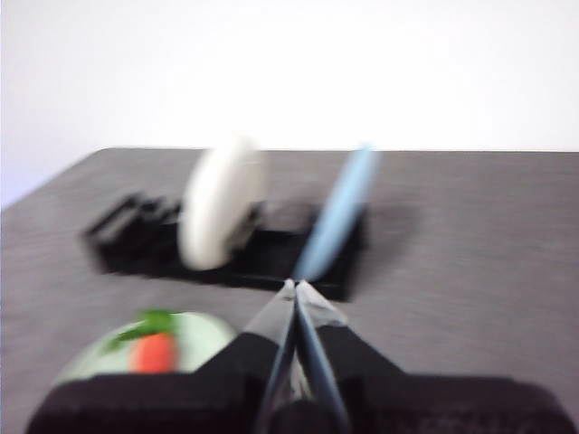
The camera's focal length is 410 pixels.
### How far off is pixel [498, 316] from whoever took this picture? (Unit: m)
0.463 metres

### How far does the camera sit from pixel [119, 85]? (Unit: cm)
94.5 centimetres

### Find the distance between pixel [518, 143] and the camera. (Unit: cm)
74.5 centimetres

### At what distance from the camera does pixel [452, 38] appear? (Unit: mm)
681 millimetres

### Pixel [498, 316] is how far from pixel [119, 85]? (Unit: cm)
90.0 centimetres

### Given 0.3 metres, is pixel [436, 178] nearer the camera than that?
nope

